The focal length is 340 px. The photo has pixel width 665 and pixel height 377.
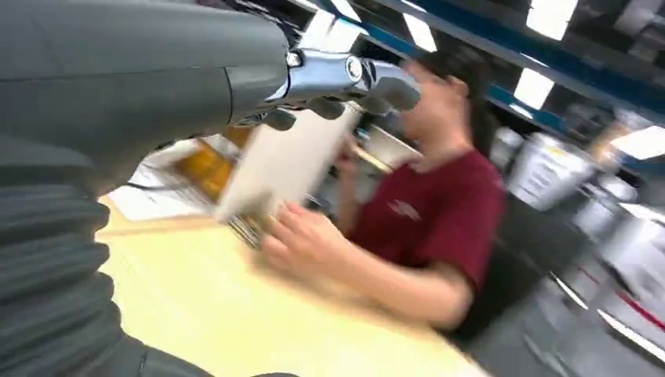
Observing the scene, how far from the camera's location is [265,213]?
584 mm
